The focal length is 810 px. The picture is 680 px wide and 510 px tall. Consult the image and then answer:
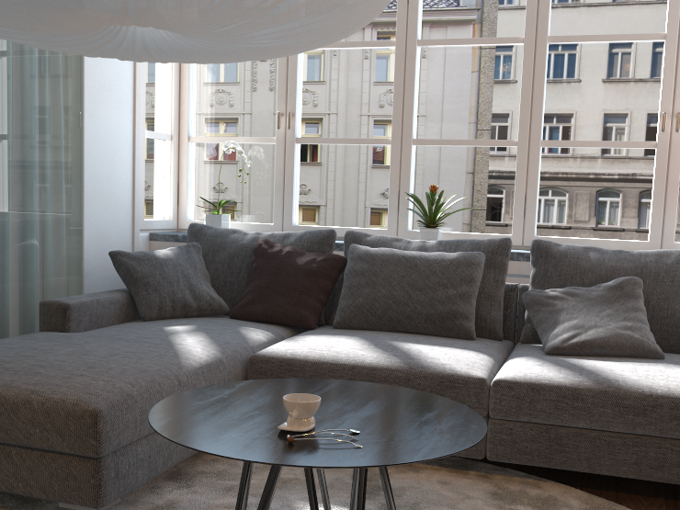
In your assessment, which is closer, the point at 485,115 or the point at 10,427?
the point at 10,427

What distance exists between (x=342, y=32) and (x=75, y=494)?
1558mm

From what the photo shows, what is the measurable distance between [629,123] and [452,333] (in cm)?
5559

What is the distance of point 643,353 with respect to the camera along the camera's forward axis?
10.5 feet

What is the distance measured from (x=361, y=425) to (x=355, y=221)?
60.8m

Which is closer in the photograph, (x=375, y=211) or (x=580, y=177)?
(x=580, y=177)

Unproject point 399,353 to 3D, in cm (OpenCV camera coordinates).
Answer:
(23, 39, 319)

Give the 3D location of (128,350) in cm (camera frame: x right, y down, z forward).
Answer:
(-78, 35, 297)

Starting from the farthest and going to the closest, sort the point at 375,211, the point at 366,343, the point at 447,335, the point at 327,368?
the point at 375,211 → the point at 447,335 → the point at 366,343 → the point at 327,368

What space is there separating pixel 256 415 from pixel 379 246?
2.05 m

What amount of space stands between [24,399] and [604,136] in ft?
188

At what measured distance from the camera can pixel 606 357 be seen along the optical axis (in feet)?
10.6

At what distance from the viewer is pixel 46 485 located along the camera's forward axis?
7.72ft

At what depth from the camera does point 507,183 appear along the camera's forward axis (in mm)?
59056

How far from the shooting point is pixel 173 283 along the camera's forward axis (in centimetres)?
387

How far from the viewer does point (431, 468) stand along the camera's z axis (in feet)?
10.1

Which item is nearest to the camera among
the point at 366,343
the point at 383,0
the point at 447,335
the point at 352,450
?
the point at 352,450

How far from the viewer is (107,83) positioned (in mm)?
4227

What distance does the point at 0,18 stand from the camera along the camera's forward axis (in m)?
2.17

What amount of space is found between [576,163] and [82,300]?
2224 inches

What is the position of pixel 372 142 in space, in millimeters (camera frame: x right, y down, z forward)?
(183, -625, 4595)

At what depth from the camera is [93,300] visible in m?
3.58

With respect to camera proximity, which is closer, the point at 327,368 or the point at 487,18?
the point at 327,368
